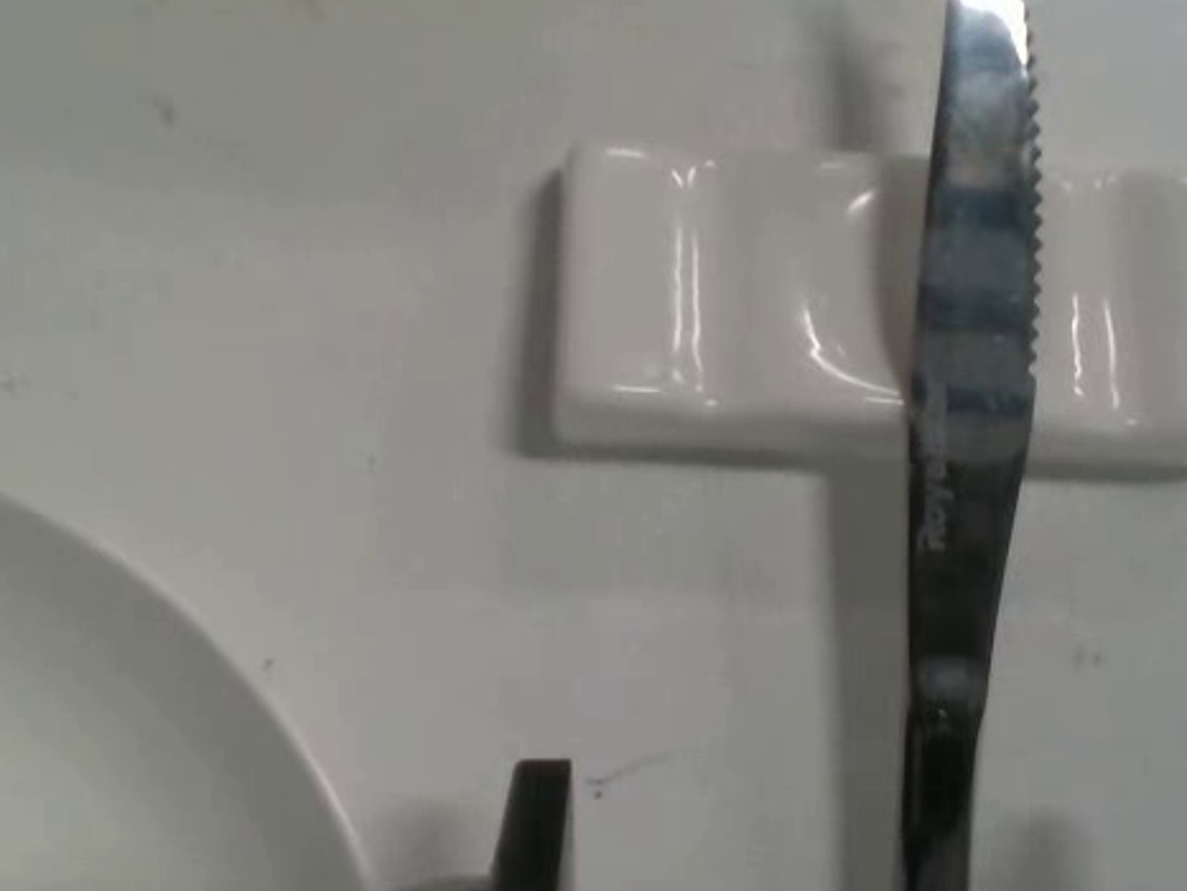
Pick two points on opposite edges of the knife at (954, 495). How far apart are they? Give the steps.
Physical span ≈ 1.5 cm
Endpoints: (909, 494), (1018, 498)
Apparent span = √((1018 - 909)² + (498 - 494)²) = 109 px
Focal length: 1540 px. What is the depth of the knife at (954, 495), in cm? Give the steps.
Depth = focal length × physical span / apparent span = 1540 × 1.5 / 109 = 21.2 cm
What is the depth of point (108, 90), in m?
0.219
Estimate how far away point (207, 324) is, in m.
0.217
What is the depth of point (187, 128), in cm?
21.9
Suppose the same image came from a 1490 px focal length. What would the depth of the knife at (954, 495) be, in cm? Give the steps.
Depth = focal length × physical span / apparent span = 1490 × 1.5 / 109 = 20.5 cm
